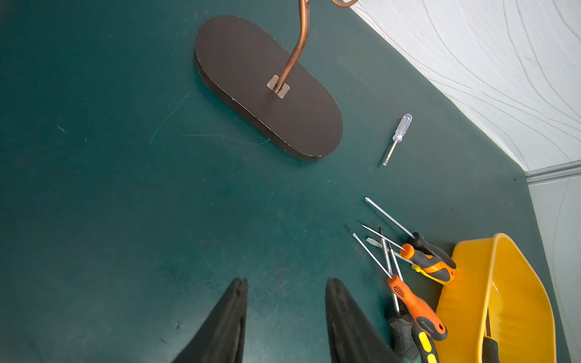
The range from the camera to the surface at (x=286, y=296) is 21.3 centimetres.
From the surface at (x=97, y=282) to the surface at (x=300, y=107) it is 25.7 centimetres.
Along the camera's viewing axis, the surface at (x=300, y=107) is 27.0 centimetres out.
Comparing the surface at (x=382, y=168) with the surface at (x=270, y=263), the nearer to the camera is the surface at (x=270, y=263).
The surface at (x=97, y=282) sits 15.5 centimetres from the camera.
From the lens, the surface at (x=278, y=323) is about 20.3 centimetres away.
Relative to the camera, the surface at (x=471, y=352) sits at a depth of 23.0 centimetres.
